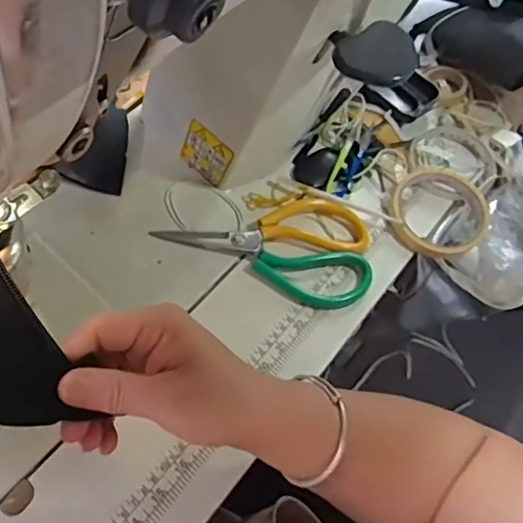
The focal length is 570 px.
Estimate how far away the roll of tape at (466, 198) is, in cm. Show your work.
Edge pixels: (387, 212), (491, 212)
Actual span ≈ 9.8 cm
Span in the image = 491 − 387 = 104 px
Depth = focal length × actual span / span in the image = 570 × 9.8 / 104 = 53.7 cm
